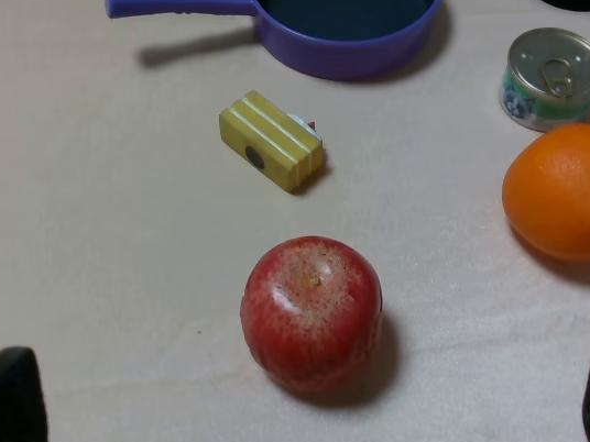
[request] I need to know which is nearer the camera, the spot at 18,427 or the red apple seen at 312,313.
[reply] The spot at 18,427.
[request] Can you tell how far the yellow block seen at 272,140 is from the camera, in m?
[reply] 0.419 metres.
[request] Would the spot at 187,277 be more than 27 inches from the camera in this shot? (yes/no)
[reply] No.
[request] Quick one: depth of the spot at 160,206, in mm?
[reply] 422 millimetres.
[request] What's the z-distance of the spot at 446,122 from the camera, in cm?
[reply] 46.3 centimetres.
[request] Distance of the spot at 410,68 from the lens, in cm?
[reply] 48.8 centimetres.
